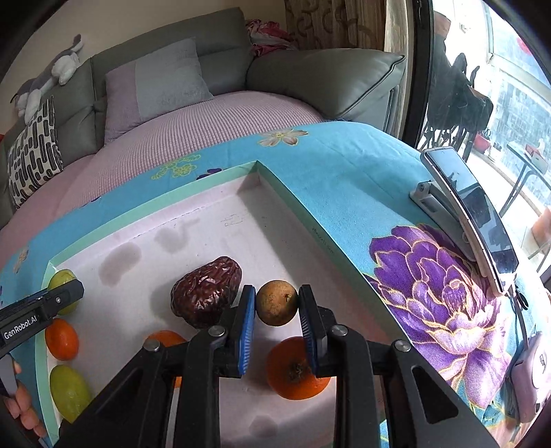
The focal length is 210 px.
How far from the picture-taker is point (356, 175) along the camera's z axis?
227 mm

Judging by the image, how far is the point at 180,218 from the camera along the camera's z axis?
0.666 feet

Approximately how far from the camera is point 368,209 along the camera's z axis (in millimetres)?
188

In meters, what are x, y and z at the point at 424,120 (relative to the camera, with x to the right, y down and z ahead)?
(0.669, -0.521, 0.653)

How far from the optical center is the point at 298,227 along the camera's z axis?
17.2 centimetres

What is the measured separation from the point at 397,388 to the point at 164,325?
0.485 ft

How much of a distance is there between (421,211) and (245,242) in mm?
182

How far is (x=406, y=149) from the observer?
0.269 m

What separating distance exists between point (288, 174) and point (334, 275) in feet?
0.455

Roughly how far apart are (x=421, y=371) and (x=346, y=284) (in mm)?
83

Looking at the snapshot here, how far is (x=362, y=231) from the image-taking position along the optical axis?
0.171 m

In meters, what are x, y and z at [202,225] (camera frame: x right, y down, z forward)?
(-0.069, -0.011, 0.194)

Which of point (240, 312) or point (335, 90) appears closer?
point (240, 312)

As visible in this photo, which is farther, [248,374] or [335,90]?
[335,90]

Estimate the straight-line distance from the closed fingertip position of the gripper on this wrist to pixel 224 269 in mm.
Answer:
38

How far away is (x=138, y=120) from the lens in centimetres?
50.0

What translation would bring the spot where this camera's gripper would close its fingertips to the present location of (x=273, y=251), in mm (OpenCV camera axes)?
(-2, -25, 38)

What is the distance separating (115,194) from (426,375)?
1.270ft

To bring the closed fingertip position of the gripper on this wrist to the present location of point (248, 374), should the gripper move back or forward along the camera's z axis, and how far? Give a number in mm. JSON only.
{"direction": "back", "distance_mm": 21}

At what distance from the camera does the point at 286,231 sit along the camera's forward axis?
179 millimetres

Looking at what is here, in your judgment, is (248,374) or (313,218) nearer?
(248,374)

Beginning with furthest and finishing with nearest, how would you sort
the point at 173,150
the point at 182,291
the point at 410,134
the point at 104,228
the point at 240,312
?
the point at 410,134
the point at 173,150
the point at 104,228
the point at 182,291
the point at 240,312

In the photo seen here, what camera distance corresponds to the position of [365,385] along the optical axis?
47mm

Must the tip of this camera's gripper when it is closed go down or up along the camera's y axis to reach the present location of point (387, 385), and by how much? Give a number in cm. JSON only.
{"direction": "down", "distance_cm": 1.8}

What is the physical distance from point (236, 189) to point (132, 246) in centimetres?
12.8

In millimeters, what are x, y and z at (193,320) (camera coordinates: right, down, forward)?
(-48, 49, 111)

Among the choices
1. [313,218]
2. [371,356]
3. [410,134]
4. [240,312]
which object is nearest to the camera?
[371,356]
